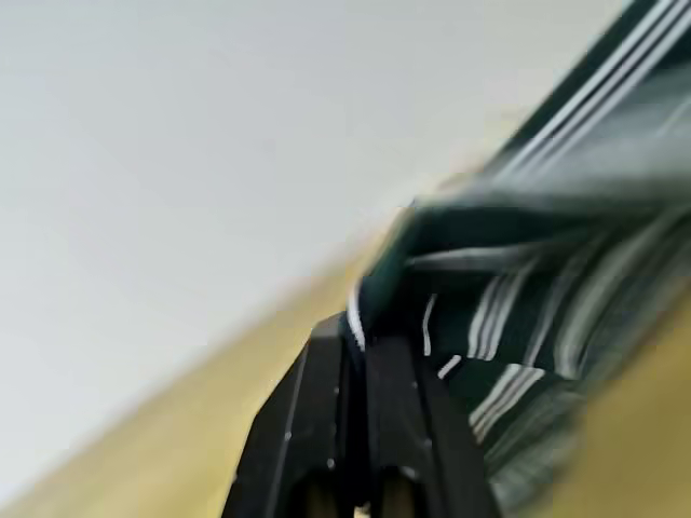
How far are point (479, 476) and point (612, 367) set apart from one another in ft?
0.56

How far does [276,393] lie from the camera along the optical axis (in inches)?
2.50

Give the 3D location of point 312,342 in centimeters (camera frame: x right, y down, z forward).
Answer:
(-0.9, 1.4, 7.2)

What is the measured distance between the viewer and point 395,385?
0.207 ft

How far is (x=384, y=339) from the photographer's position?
0.247 ft

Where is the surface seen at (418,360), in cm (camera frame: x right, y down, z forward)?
(1.4, 1.7, 6.8)

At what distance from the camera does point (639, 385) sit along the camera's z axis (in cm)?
16.9

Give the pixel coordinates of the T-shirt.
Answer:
(518, 323)

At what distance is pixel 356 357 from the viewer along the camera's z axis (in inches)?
2.82

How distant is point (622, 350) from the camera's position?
0.17 meters

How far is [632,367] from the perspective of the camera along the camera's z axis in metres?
0.17

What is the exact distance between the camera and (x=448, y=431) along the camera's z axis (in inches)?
2.25
